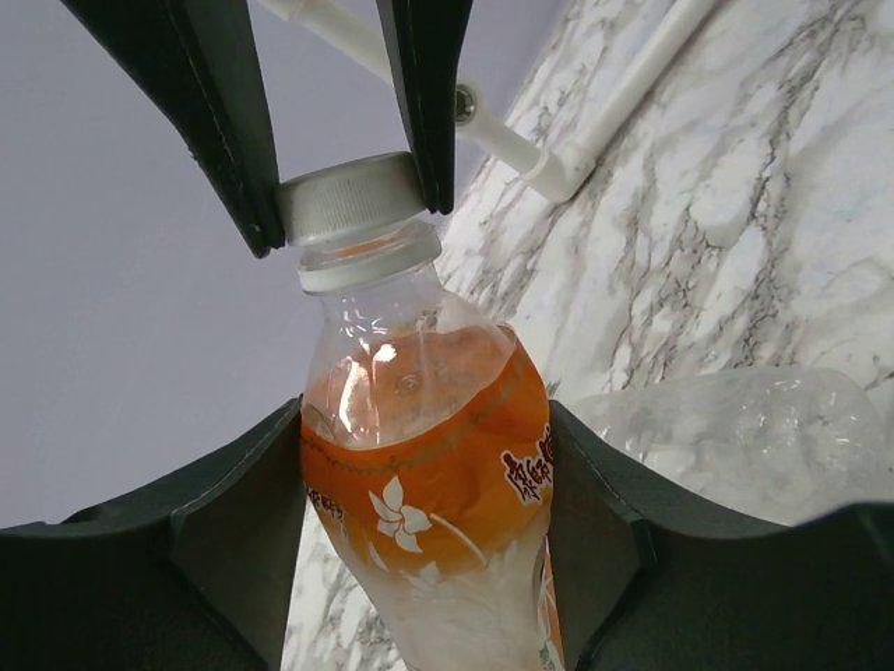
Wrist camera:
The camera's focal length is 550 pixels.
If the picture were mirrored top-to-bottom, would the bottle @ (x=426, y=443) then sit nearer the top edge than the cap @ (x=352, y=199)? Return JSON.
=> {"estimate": "yes"}
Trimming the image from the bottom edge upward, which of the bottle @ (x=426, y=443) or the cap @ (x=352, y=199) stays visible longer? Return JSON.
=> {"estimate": "the cap"}
